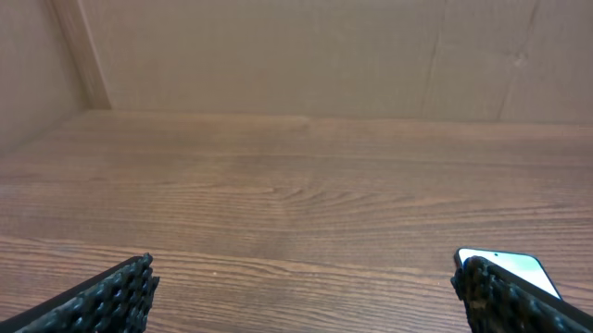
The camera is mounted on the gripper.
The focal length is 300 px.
1. State the distance between the gripper fingertips and the phone near (522, 264). (in millimeters)
294
